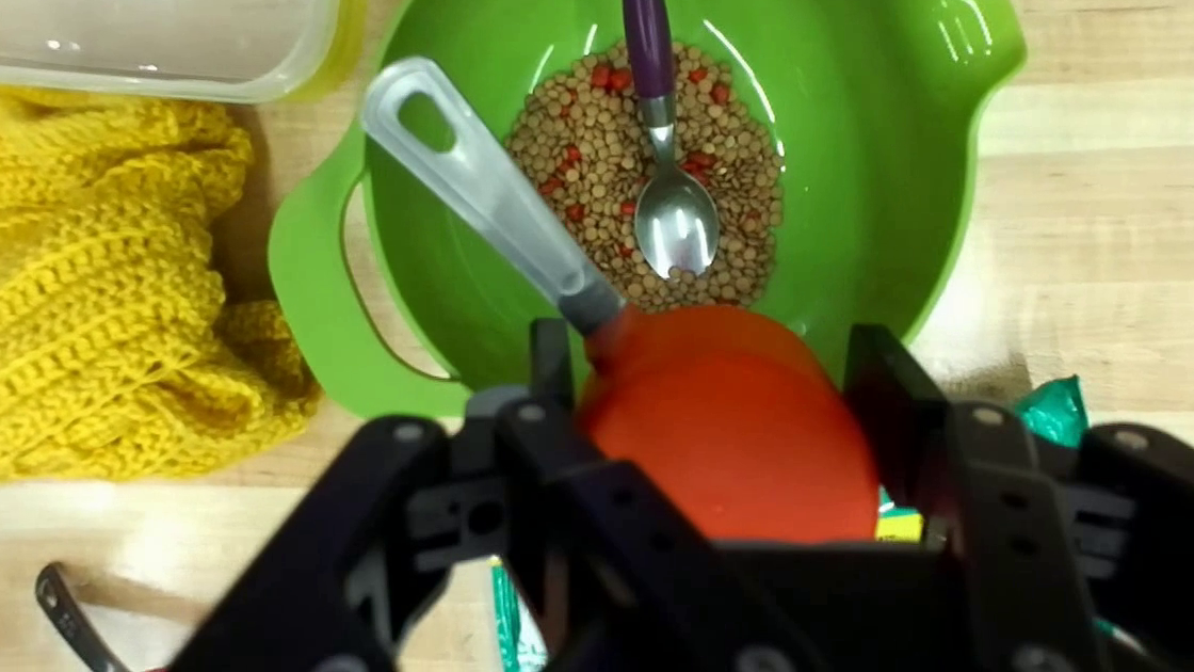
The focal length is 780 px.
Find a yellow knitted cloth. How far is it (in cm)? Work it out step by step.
Position in the image: (93, 301)
Edge pixels: (71, 94), (137, 479)
Size in pixels = sqrt((137 - 71)**2 + (479 - 94)**2) = 391 px
Physical size ~ 14.7 cm
Depth = focal length * physical size / size in pixels = 780 * 14.7 / 391 = 29.3 cm
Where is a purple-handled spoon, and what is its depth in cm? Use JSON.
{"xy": [646, 12], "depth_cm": 25.2}
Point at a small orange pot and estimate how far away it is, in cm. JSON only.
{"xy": [731, 438], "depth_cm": 13.9}
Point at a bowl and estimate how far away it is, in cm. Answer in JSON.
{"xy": [870, 120], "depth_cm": 27.8}
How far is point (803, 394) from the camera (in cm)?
14.3
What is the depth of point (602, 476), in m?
0.100
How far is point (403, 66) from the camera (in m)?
0.163
